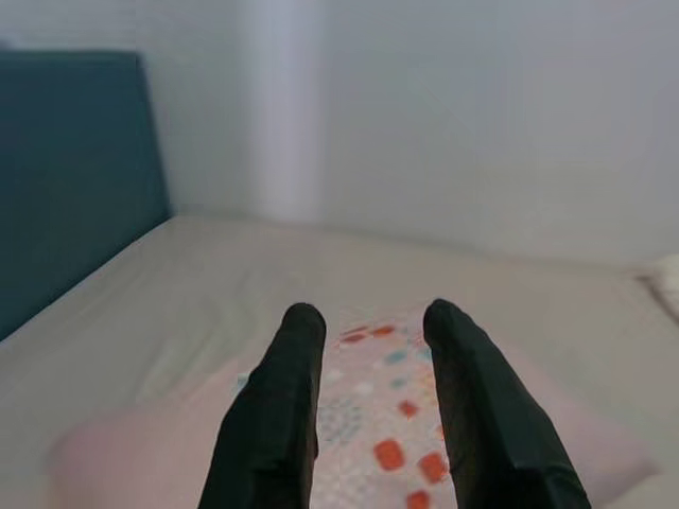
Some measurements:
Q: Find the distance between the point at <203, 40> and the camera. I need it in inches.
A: 39 inches
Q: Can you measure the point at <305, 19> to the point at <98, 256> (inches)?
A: 28 inches
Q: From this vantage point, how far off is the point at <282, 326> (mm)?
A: 99 millimeters
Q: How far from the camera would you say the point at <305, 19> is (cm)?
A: 92 centimeters
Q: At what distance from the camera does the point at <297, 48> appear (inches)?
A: 38 inches
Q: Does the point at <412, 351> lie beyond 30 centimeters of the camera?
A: yes
